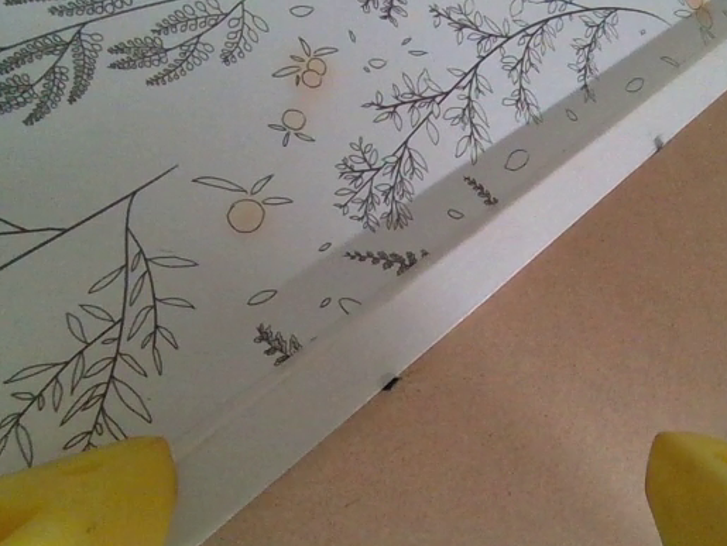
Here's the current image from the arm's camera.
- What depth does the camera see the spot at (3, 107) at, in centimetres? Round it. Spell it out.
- eleven centimetres
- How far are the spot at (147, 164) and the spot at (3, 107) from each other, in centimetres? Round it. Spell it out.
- three centimetres
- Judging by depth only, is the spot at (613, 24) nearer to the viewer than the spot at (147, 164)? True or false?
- false
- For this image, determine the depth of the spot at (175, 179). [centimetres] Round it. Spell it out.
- twelve centimetres
